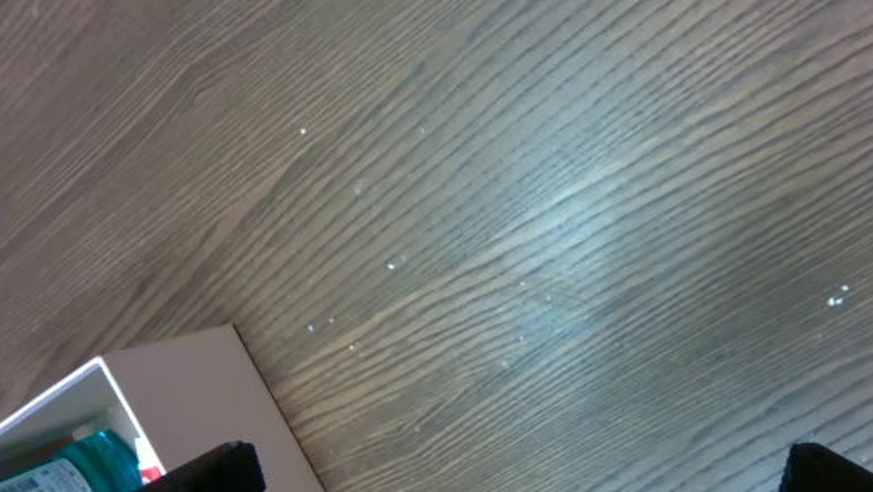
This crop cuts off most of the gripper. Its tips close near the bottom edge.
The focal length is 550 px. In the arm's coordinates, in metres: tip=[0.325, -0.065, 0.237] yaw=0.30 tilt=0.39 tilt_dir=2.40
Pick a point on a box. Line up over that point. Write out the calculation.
Box: at (174, 393)
Where the gripper would land: (597, 293)
Offset right in the image ≈ -0.242 m
Offset up in the image ≈ -0.059 m
Image right, in the arm's axes = (cos(yaw), sin(yaw)) = (cos(0.30), sin(0.30)) = (0.955, 0.296)
Image up, in the arm's axes = (-sin(yaw), cos(yaw)) = (-0.296, 0.955)
Move = offset right × image right + offset up × image up = -0.242 × (0.955, 0.296) + (-0.059) × (-0.296, 0.955) = (-0.214, -0.128) m
Goal = tip + move = (0.325, -0.065) + (-0.214, -0.128) = (0.111, -0.193) m
Length of the move = √((-0.214)² + (-0.128)²) = 0.249 m
Lined up to begin with (within 0.02 m)? 0.249 ≥ 0.02, so no
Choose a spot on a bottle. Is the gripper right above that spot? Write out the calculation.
Bottle: at (88, 477)
Where the gripper would land: (597, 293)
Offset right in the image ≈ -0.353 m
Offset up in the image ≈ -0.140 m
Image right, in the arm's axes = (cos(yaw), sin(yaw)) = (cos(0.30), sin(0.30)) = (0.955, 0.296)
Image up, in the arm's axes = (-sin(yaw), cos(yaw)) = (-0.296, 0.955)
Move = offset right × image right + offset up × image up = -0.353 × (0.955, 0.296) + (-0.140) × (-0.296, 0.955) = (-0.296, -0.238) m
Goal = tip + move = (0.325, -0.065) + (-0.296, -0.238) = (0.029, -0.303) m
Length of the move = √((-0.296)² + (-0.238)²) = 0.380 m
Lined up (within 0.02 m)? 0.380 ≥ 0.02, so no
